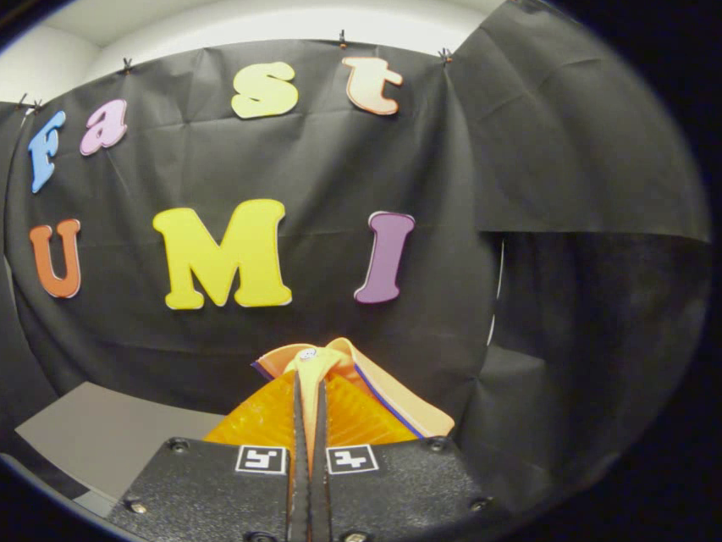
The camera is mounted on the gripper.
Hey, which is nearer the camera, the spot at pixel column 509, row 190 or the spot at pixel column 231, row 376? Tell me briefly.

The spot at pixel column 509, row 190, it seems.

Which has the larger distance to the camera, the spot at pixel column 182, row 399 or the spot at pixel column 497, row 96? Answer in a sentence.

The farther one is the spot at pixel column 182, row 399.

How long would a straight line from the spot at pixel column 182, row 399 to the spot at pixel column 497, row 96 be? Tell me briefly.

Roughly 55.6 inches in a straight line.

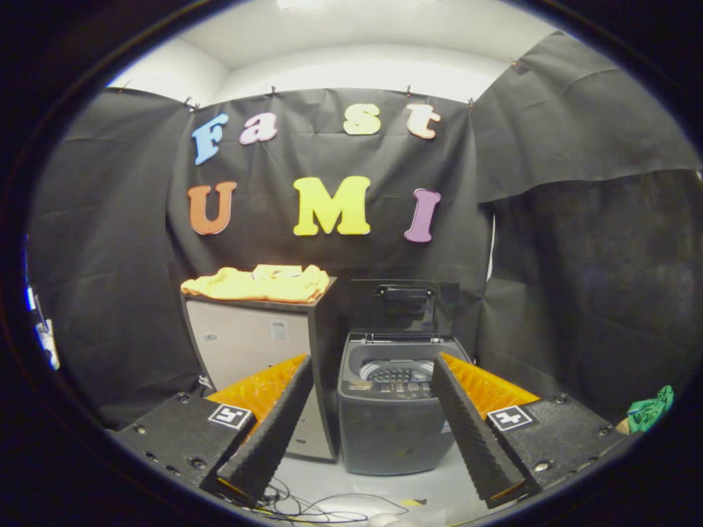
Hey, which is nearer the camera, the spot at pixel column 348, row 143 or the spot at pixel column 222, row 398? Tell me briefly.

The spot at pixel column 222, row 398, it seems.

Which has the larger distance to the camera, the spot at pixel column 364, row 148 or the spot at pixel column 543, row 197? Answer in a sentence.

The farther one is the spot at pixel column 364, row 148.

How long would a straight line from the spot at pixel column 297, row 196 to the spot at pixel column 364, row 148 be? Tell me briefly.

Roughly 16.7 inches in a straight line.

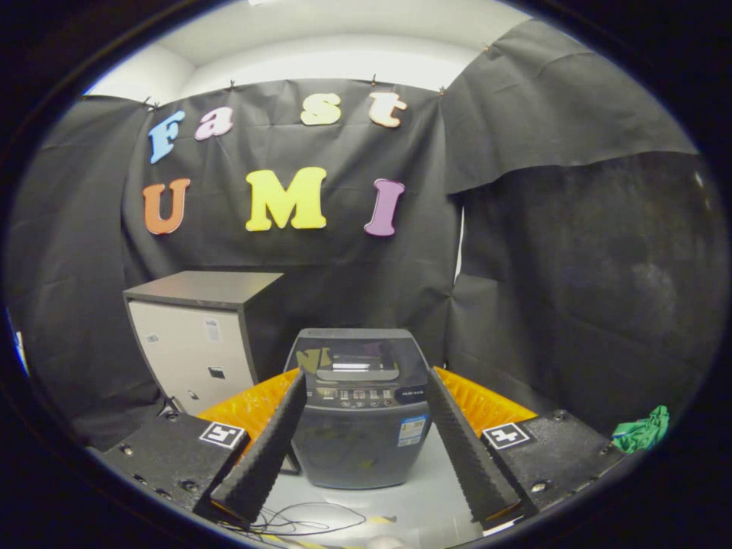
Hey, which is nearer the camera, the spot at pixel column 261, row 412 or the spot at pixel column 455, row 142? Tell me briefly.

The spot at pixel column 261, row 412, it seems.

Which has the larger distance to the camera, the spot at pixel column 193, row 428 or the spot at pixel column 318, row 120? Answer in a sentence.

The farther one is the spot at pixel column 318, row 120.

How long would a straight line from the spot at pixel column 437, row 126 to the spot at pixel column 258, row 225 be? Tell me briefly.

Roughly 35.9 inches in a straight line.

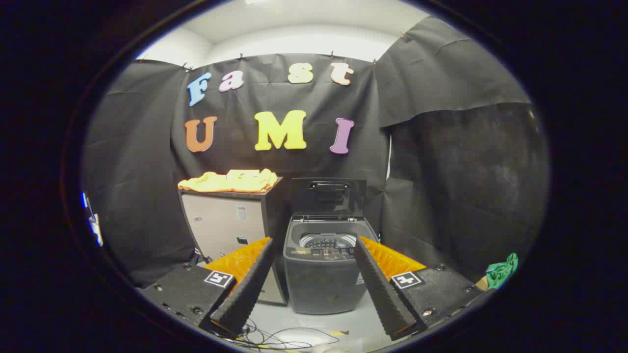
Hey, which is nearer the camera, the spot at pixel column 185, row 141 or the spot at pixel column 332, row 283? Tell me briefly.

The spot at pixel column 332, row 283, it seems.

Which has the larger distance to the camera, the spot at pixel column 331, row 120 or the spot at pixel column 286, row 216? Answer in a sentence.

The farther one is the spot at pixel column 331, row 120.

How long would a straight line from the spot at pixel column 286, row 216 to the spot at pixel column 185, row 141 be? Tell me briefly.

Roughly 44.4 inches in a straight line.

